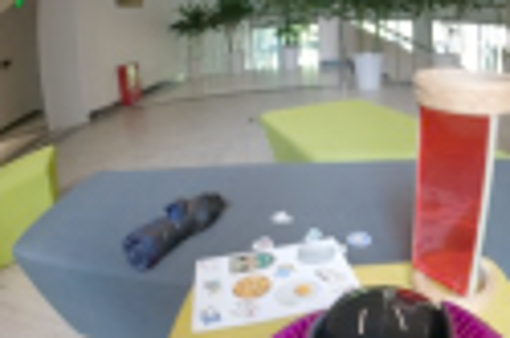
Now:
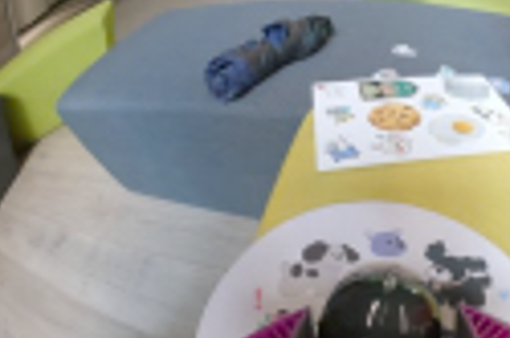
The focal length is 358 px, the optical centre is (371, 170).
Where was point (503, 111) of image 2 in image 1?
[342, 271]
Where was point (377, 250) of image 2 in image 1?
out of view
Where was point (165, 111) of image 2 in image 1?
[97, 274]
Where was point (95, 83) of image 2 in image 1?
[43, 238]
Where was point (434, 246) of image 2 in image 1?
out of view
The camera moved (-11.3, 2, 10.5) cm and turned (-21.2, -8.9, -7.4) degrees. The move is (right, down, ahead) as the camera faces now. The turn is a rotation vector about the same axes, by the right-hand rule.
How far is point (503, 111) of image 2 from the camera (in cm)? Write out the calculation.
Same point in image 1: (342, 271)
Lens distortion: too large to triangulate
Estimated depth: about 36.3 cm
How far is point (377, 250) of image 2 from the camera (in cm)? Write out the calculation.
Same point in image 1: out of view, so can't triangulate
Estimated depth: about 23.9 cm
